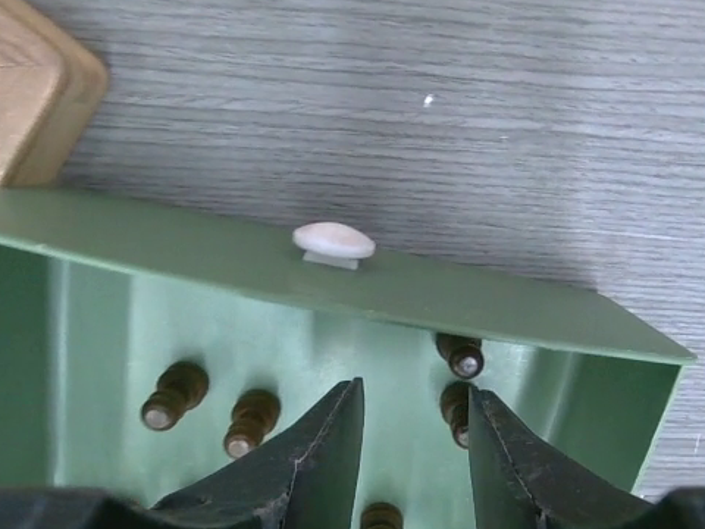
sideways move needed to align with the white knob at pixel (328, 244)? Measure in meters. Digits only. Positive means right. -0.021
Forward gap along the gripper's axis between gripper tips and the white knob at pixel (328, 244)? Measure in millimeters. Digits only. 27
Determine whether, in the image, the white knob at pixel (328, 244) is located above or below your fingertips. above
